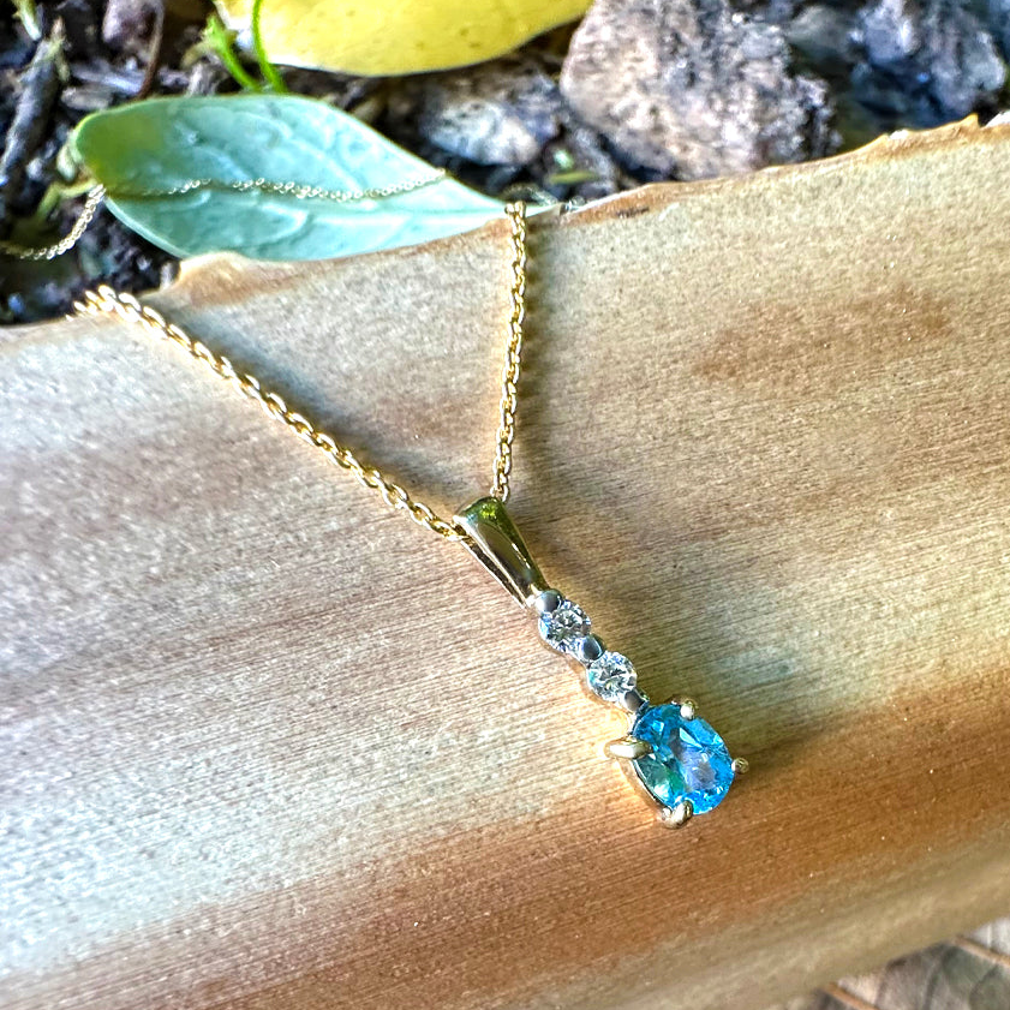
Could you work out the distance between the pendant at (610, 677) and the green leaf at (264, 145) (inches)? 1.5 inches.
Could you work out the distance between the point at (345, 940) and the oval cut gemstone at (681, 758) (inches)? 0.8 inches.
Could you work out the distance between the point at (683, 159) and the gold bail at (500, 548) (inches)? 1.2 inches.
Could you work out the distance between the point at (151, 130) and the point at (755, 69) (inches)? 1.4 inches.
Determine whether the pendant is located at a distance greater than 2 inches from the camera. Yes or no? Yes.
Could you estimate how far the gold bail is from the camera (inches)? 3.6 inches.
